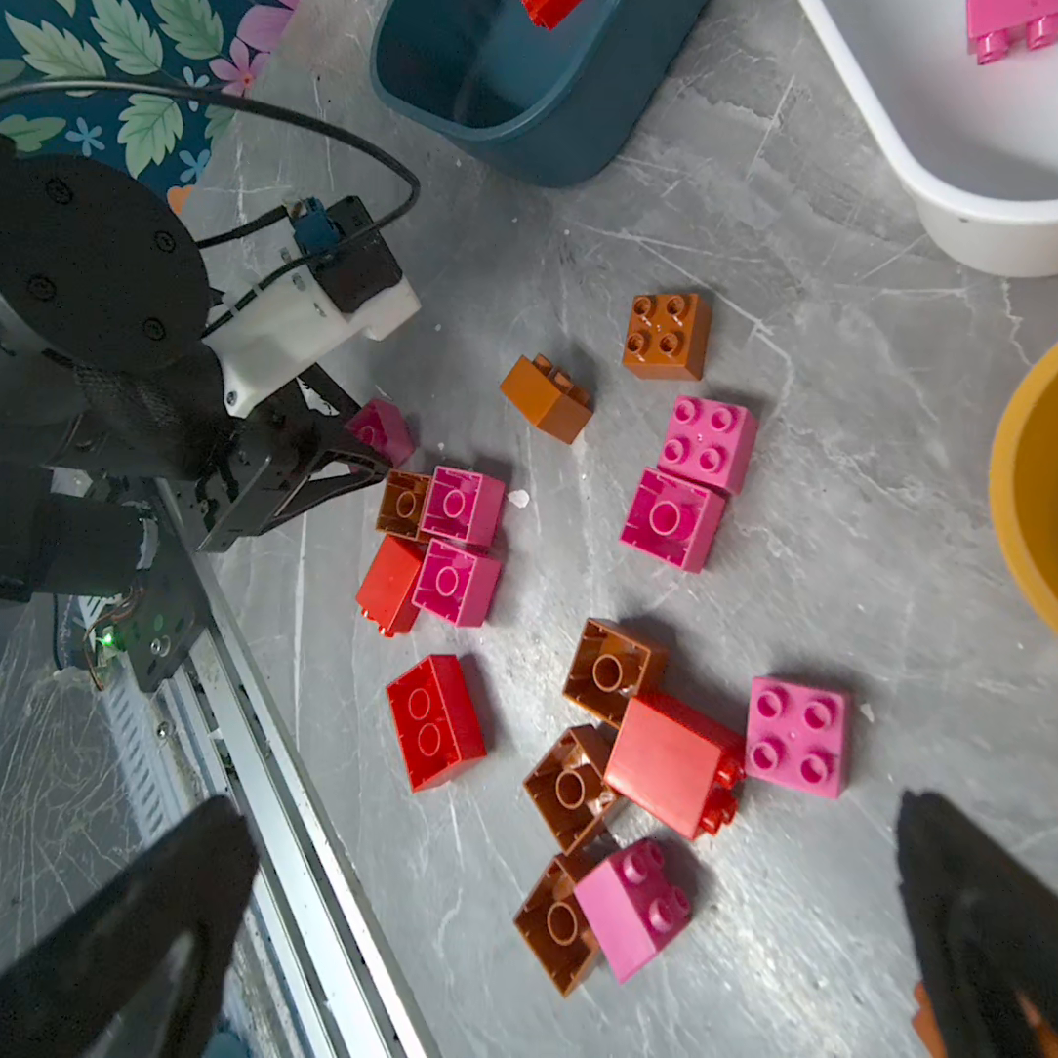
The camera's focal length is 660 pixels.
Query: If your gaze crosses the photo side to side and lands on the pink brick located at 794,718 earlier than the red lego located at 437,722, which edge is it heading toward, right or left?
Result: left
Query: Scanning the image left to right, which of the pink brick located at 794,718 or the red lego located at 437,722 would the arm reach last?
Result: the pink brick
